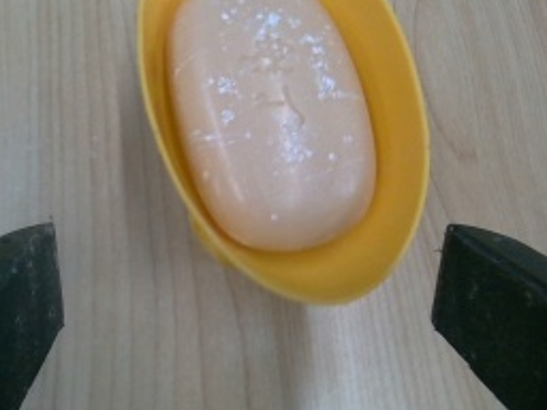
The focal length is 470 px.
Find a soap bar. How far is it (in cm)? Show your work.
Location: (270, 99)
Opposite edges: (183, 141), (357, 83)
Apparent size = √((357 − 183)² + (141 − 83)²) = 183 px
Real size ≈ 5.4 cm
Depth = focal length × real size ÷ apparent size = 470 × 5.4 ÷ 183 = 13.9 cm
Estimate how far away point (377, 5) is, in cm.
13.8
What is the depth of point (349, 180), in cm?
12.9
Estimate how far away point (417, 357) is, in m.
0.167
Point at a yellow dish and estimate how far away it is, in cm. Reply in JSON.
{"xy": [325, 274], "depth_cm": 12.7}
